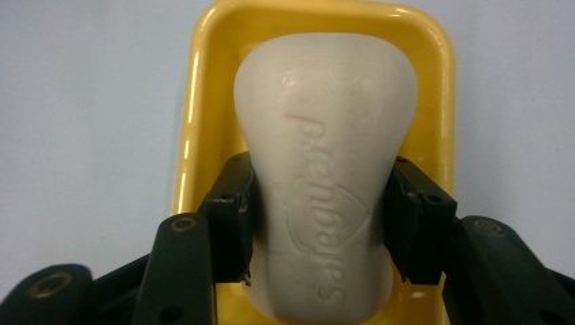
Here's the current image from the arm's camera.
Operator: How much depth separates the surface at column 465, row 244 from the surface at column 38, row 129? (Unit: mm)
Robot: 65
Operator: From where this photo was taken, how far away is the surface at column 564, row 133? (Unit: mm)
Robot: 139
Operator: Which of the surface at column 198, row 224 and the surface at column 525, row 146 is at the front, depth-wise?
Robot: surface at column 198, row 224
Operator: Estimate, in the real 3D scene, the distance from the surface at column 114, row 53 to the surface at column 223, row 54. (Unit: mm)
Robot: 63
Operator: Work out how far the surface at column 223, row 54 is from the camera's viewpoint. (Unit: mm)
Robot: 108
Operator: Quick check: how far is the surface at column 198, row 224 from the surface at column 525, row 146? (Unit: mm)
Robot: 152
